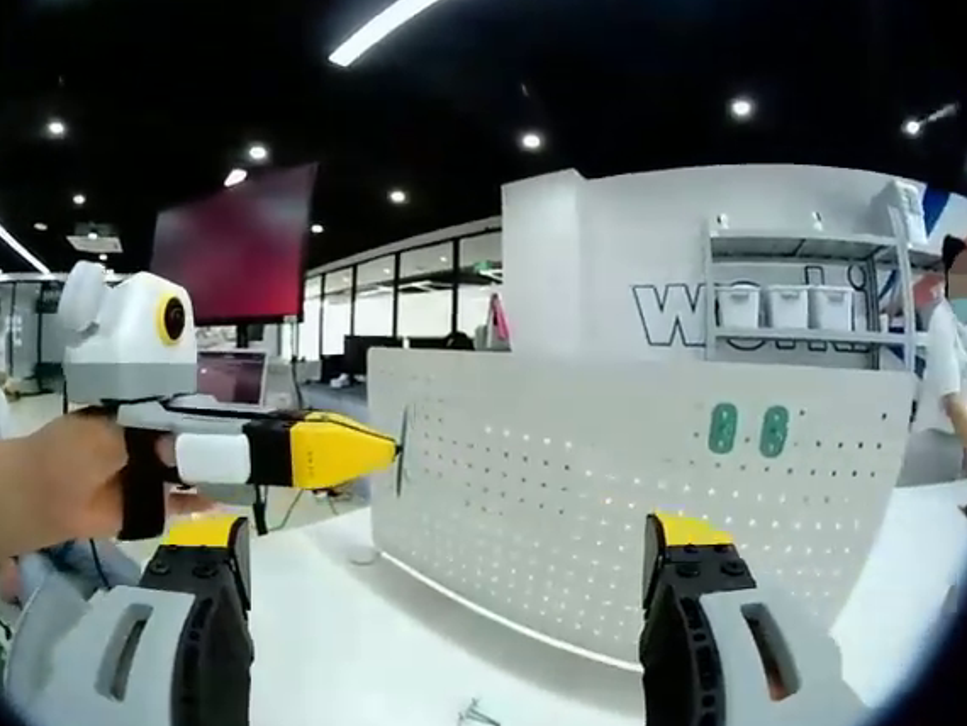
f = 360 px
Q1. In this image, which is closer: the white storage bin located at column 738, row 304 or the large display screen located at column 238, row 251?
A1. The large display screen.

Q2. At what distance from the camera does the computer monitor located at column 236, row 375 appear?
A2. 0.801 metres.

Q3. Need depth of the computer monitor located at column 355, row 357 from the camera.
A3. 2.982 metres.

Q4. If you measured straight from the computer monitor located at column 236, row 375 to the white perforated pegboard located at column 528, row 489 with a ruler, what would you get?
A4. 0.764 metres.

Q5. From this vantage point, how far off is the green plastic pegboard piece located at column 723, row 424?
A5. 0.238 metres.

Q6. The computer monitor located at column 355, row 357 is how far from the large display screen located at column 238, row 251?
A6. 2.337 metres.

